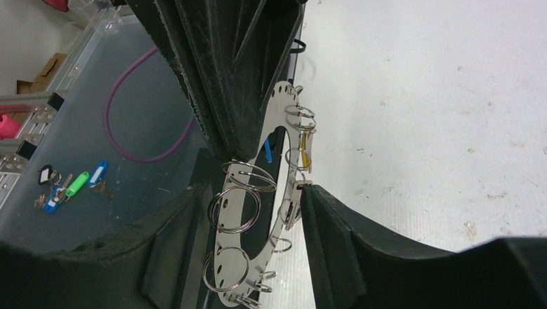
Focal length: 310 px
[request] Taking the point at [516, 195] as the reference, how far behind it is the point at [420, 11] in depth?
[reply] 172mm
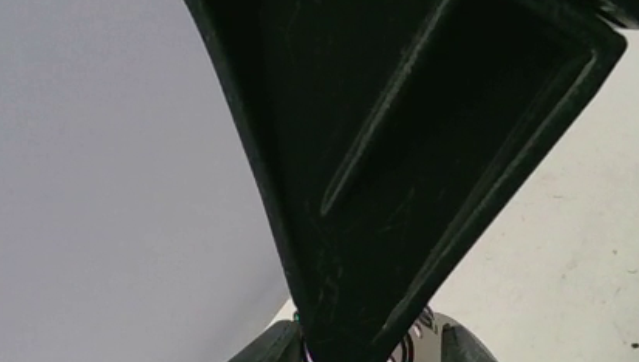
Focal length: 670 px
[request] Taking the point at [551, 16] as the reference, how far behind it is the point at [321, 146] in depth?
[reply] 24mm
